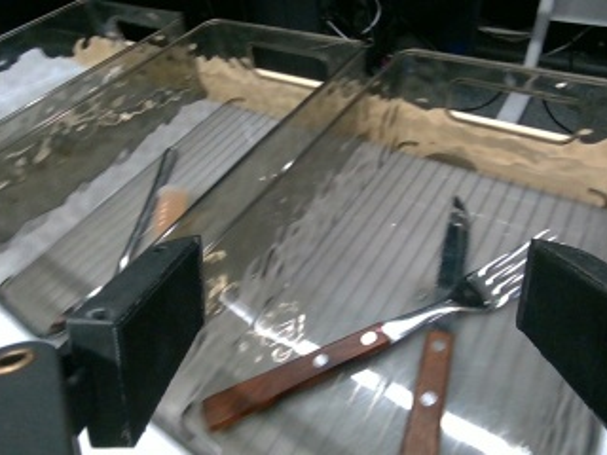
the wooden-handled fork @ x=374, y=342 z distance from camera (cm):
21.4
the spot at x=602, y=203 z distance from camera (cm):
25.4
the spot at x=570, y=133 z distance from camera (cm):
25.4
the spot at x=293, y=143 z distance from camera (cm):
25.1
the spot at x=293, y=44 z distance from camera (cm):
32.3
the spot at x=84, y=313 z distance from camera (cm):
6.5
